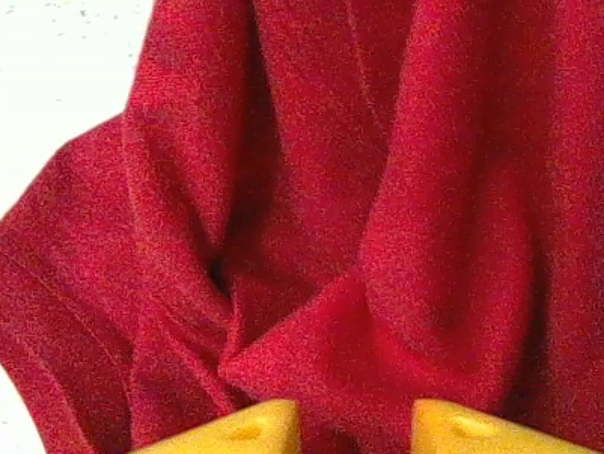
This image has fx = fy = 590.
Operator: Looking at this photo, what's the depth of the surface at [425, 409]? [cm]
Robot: 8.7
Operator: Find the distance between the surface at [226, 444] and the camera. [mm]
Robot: 77
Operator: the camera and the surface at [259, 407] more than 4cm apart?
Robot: Yes
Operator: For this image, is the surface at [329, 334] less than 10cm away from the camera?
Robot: No
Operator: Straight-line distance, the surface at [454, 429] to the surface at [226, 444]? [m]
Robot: 0.030
